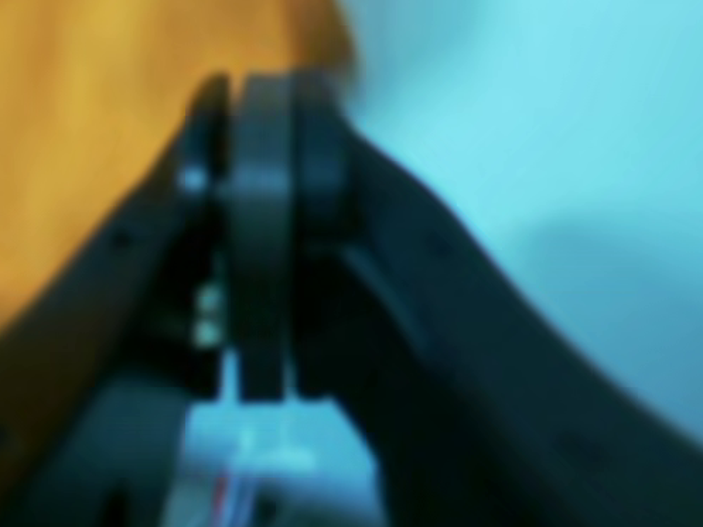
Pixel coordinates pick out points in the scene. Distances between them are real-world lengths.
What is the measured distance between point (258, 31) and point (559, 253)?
3.01 inches

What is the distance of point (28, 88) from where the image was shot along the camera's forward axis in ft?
0.58

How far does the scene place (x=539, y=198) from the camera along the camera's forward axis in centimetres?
15.3

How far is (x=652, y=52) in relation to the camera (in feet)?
0.47

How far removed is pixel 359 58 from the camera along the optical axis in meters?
0.16

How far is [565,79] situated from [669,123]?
2.0 cm

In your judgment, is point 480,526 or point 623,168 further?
point 623,168

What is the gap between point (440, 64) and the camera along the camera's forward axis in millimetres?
153

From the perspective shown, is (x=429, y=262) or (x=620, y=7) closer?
(x=429, y=262)

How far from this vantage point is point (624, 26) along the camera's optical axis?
0.14m

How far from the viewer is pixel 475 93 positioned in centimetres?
15.3

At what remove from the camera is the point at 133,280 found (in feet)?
0.25

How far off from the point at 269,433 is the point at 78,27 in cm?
10.4

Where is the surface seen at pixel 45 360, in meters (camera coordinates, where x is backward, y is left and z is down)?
(-0.066, 0.026, 0.008)

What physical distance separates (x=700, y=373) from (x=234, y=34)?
11.3cm

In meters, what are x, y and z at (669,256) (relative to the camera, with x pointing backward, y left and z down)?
(-0.149, -0.058, -0.002)

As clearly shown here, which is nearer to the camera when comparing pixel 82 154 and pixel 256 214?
pixel 256 214

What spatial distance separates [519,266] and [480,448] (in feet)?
0.32

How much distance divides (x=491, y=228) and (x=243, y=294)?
0.08 meters

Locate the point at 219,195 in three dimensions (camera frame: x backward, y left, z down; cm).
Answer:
(-9.1, 1.6, -0.8)

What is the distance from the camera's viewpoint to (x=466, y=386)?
0.07 m
